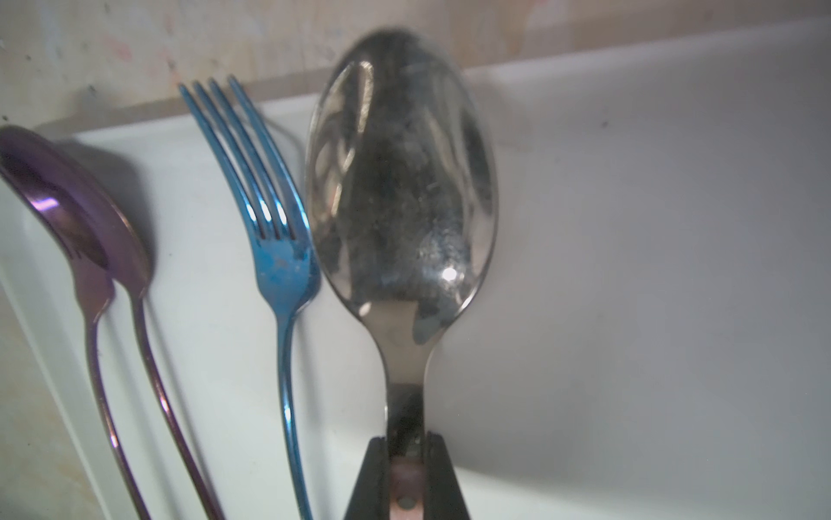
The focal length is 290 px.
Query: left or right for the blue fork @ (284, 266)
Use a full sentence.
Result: The side of the gripper that the blue fork @ (284, 266) is on is the left.
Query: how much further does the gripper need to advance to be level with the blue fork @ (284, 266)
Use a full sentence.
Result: Along where the gripper points, the separation between its tips and the blue fork @ (284, 266) is 0.6 in.
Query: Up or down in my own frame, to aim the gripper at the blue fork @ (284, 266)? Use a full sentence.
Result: To aim directly at the blue fork @ (284, 266), the end effector must shift, in its own frame, up.
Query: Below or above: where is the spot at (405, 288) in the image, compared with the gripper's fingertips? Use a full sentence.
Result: In the image, the spot at (405, 288) is above the gripper's fingertips.
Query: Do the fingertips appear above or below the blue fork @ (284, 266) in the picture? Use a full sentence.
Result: In the picture, the fingertips are below the blue fork @ (284, 266).
